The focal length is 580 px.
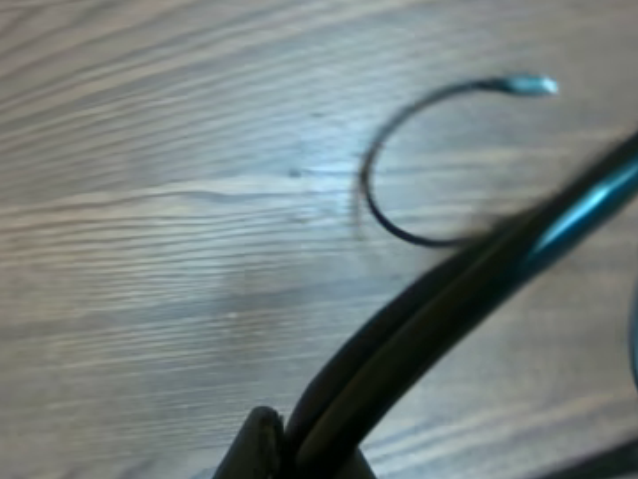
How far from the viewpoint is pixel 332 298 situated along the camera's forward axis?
0.36 m

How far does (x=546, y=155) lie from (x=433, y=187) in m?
0.08

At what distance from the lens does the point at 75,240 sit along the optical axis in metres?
0.35

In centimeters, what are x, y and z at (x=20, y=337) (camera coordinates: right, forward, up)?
(-18.1, 34.4, -6.0)

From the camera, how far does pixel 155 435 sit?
34.8 centimetres

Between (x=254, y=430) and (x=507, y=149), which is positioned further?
(x=507, y=149)

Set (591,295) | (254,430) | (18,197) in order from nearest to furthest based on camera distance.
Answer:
(254,430)
(18,197)
(591,295)

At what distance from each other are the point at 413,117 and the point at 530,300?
0.14 m

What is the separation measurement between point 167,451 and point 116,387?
5.0 cm

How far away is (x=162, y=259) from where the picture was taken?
35.0 cm

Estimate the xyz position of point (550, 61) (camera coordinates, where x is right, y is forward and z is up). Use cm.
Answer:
(14.7, 36.9, 11.4)

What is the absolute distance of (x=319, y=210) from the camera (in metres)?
0.36

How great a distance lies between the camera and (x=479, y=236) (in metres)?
0.36

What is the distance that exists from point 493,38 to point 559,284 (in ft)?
0.53

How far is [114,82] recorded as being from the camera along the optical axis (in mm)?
351

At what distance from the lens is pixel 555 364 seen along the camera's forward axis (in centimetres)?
36.5

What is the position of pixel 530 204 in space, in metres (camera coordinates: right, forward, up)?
(0.133, 0.366, 0.022)

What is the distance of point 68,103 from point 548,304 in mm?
324

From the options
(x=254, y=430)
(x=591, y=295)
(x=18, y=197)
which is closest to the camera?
(x=254, y=430)

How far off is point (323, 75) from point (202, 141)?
0.09 m

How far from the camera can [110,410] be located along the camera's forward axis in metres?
0.35

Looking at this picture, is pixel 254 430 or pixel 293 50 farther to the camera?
pixel 293 50
